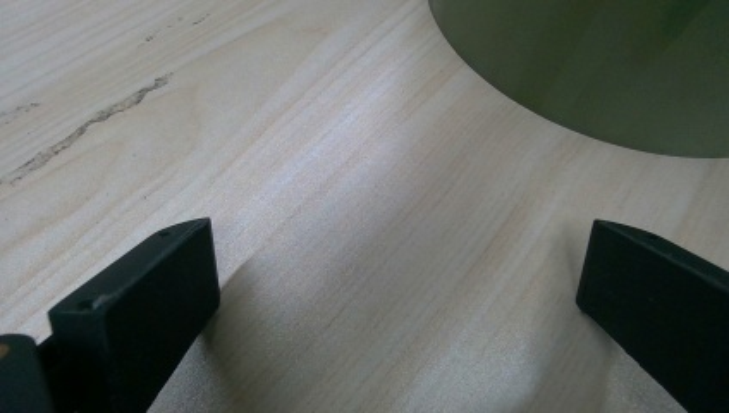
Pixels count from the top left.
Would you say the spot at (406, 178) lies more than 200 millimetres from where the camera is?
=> No.
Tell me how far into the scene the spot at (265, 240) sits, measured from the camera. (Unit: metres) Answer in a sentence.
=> Looking through the camera, the spot at (265, 240) is about 0.104 metres away.
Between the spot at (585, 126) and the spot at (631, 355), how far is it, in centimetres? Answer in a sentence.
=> Between the spot at (631, 355) and the spot at (585, 126), the distance is 7.3 centimetres.
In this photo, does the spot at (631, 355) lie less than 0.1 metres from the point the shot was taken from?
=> Yes.
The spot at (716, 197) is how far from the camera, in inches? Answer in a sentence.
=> The spot at (716, 197) has a depth from the camera of 4.3 inches.
